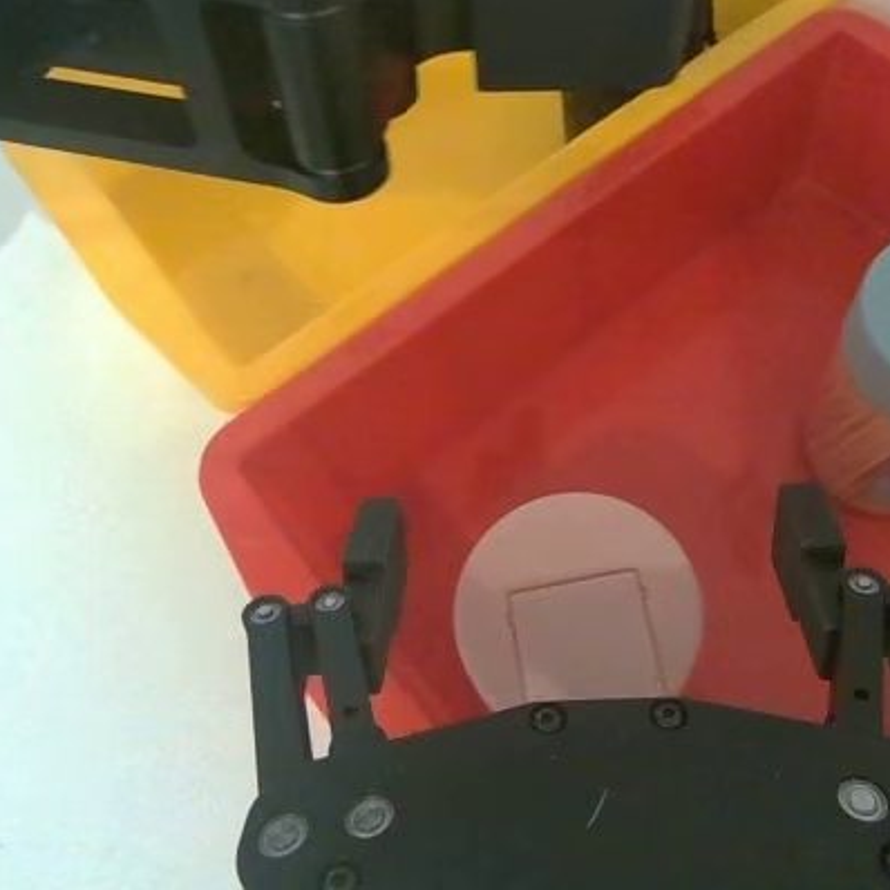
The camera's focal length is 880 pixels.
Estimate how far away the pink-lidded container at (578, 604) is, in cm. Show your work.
True size ≈ 4.9 cm
Edges: (455, 606), (698, 589)
Size in the image = √((698 − 455)² + (606 − 589)²) = 244 px
Distance = focal length × true size ÷ size in the image = 880 × 4.9 ÷ 244 = 17.7 cm
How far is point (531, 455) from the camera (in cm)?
28.0
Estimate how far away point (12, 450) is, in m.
0.291
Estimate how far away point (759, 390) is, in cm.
28.7
